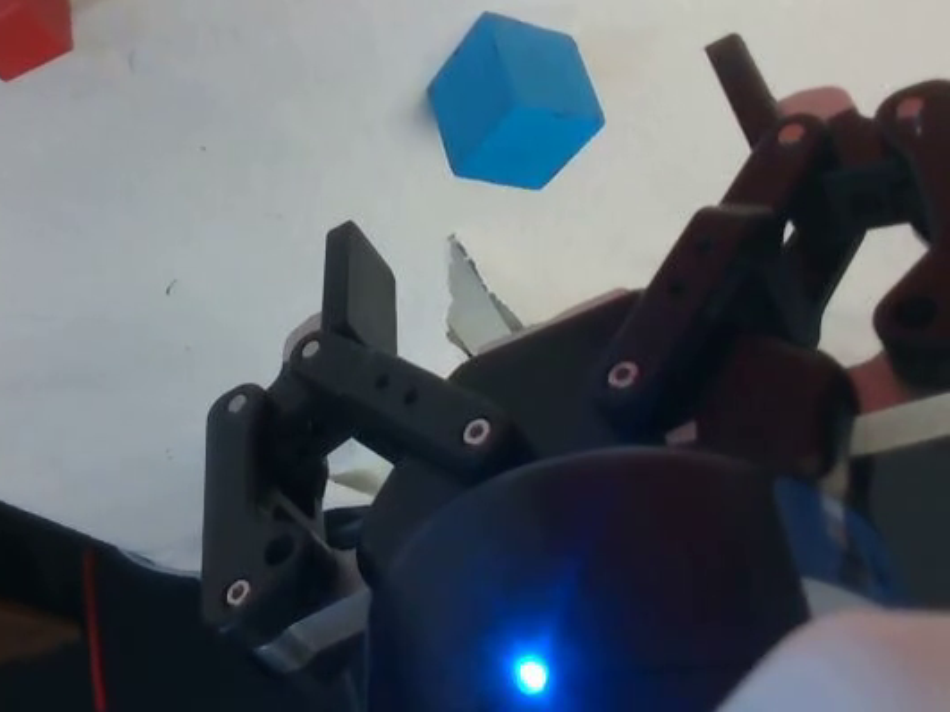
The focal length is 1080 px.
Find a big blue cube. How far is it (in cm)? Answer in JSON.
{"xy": [514, 97], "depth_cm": 43.3}
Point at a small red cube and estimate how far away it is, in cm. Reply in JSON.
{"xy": [13, 11], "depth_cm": 36.8}
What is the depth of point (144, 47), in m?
0.433
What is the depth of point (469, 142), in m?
0.457
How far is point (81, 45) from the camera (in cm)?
42.5
